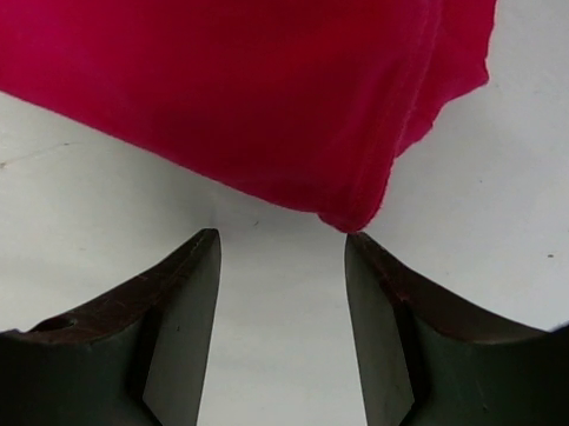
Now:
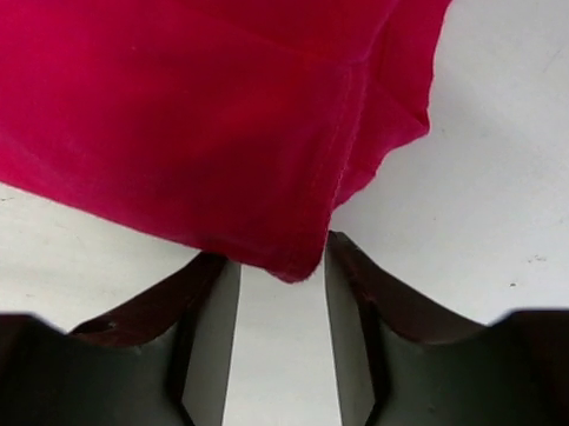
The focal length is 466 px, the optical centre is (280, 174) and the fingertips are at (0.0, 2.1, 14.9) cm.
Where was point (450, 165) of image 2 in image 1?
[500, 121]
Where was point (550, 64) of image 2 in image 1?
out of view
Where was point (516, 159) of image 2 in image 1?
[564, 119]
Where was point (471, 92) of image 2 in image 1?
[526, 44]
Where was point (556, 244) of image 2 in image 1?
out of view
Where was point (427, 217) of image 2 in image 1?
[473, 176]
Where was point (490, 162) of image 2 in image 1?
[539, 121]
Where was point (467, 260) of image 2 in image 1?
[508, 226]
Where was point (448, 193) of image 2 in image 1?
[495, 151]
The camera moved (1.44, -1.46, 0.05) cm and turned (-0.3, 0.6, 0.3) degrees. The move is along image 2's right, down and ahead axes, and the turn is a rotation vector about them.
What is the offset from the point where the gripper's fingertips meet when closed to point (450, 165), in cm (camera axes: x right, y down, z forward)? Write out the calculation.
Match in image 1: (500, 121)
Lens distortion: small
Corrected for the turn = (500, 121) rotated by (0.3, -0.6, -0.3) degrees = (494, 118)
Parallax in y = 118 - 165 = -47 px
Pixels from centre = 118 - 174 = -56 px
Depth = (focal length · move down - pixels from centre · move ahead) / parallax = (466 · (-1.46) - (-56) · 0.05) / (-47) = (-680.36 - (-2.8)) / (-47) = -677.56 / (-47) = 14.4 cm
Right of the camera = (x - centre x) · depth / focal length = (450 - 280) · 14.4 / 466 = 5.3 cm
Down from the camera = (y - centre y) · depth / focal length = (165 - 174) · 14.4 / 466 = -0.3 cm
Offset = (right, down, depth) - fingertips = (5.3, -0.3, 14.4) - (0.0, 2.1, 14.9) = (5.3, -2.4, -0.5) cm
Is that point where the fingertips would close? no
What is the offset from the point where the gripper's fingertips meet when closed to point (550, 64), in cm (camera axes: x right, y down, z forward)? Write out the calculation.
Match in image 1: out of view, so can't triangulate
Depth ≈ 13.3 cm
Right of the camera = (x - centre x) · depth / focal length = (550 - 280) · 13.3 / 466 = 7.7 cm
Down from the camera = (y - centre y) · depth / focal length = (64 - 174) · 13.3 / 466 = -3.1 cm
Offset = (right, down, depth) - fingertips = (7.7, -3.1, 13.3) - (0.0, 2.1, 14.9) = (7.7, -5.2, -1.6) cm
Is that point where the fingertips would close? no
